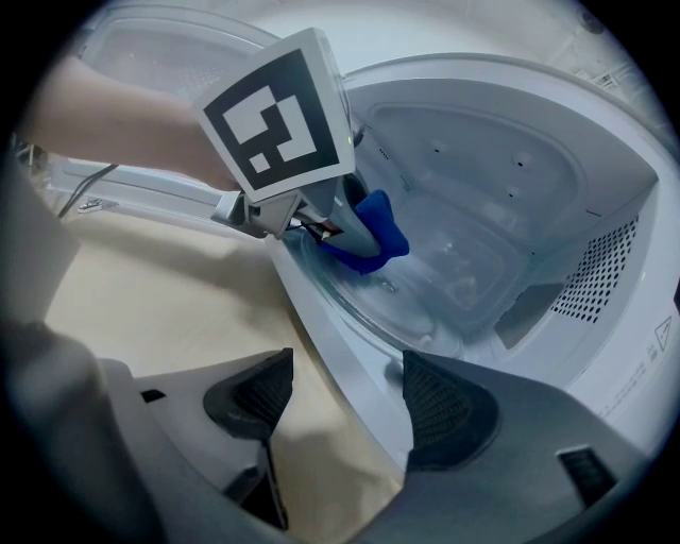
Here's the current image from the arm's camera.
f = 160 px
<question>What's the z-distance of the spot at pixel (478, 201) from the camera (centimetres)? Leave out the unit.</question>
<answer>20.1</answer>
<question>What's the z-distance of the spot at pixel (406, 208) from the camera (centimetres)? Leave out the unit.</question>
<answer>33.7</answer>
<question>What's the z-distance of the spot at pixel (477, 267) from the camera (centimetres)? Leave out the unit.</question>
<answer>24.4</answer>
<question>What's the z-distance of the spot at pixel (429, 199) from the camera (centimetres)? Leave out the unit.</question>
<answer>30.0</answer>
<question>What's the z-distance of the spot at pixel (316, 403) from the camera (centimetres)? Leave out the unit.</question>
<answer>10.1</answer>
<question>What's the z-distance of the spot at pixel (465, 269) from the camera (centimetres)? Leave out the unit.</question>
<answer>26.0</answer>
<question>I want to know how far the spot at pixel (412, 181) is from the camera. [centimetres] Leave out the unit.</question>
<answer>28.7</answer>
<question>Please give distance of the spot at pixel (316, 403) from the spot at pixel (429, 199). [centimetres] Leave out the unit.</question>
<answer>38.2</answer>
